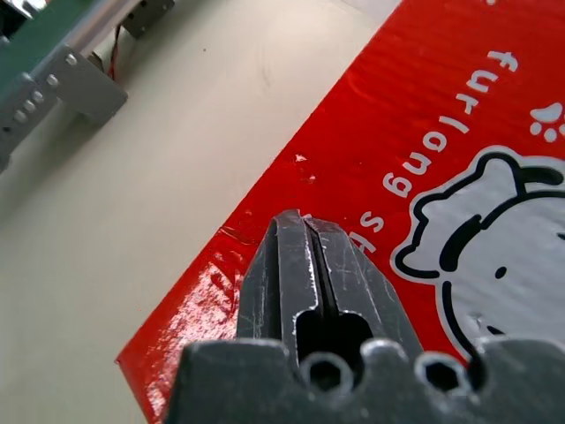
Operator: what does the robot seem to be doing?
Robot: possibly reaching for the red item
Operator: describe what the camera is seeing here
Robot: A dark gripper points at a shiny red sheet or package with white lettering and a cartoon animal face, lying on a pale surface with a green and gray metal-edged structure at the upper left.
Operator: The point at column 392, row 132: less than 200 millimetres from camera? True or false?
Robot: true
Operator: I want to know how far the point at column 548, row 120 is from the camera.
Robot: 104 millimetres
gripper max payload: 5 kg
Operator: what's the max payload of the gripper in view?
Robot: The gripper's max payload is 5 kg.
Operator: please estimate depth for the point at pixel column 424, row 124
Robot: 113 millimetres
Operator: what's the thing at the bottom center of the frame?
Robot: dark gray gripper jaws
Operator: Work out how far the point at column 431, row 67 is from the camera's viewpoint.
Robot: 118 millimetres
